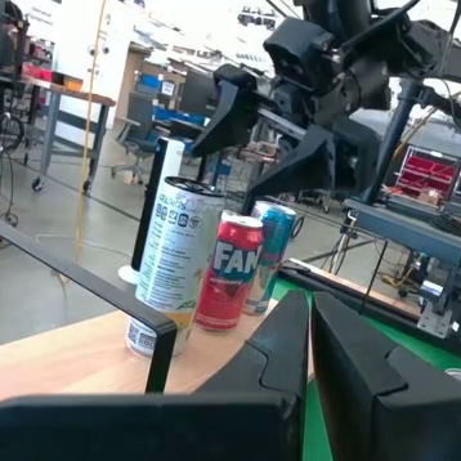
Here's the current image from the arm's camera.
* **sideways move to the red Fanta can near (237, 249):** Left by 4.5 centimetres
* **the blue can near (277, 216) sideways distance from gripper:** Left by 0.4 centimetres
* **forward distance from fingertips along the tool axis to the red Fanta can near (237, 249):** 29.0 centimetres
* **forward fingertip travel left to the blue can near (277, 216):** 38.4 centimetres
